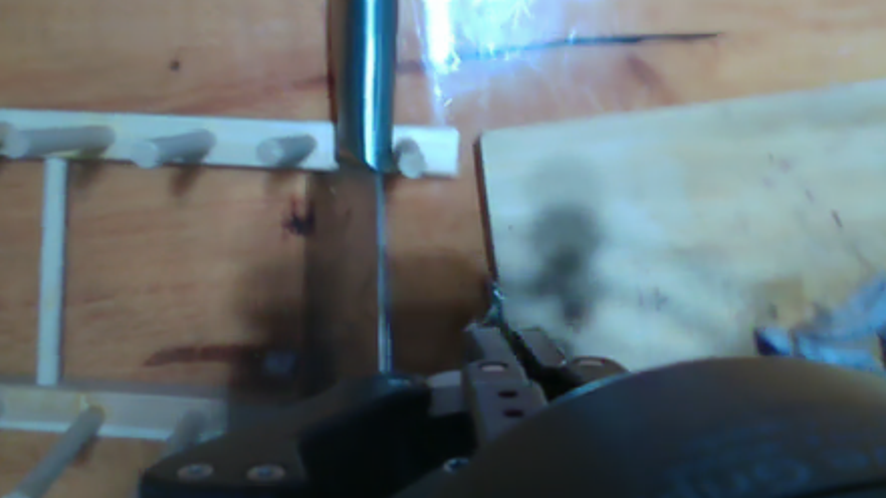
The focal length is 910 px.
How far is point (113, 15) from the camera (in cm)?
40.0
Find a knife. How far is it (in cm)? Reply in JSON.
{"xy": [346, 258], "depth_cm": 35.1}
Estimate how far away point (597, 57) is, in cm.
39.1
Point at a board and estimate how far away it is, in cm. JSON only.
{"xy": [690, 219], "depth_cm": 37.2}
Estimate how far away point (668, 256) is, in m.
0.373
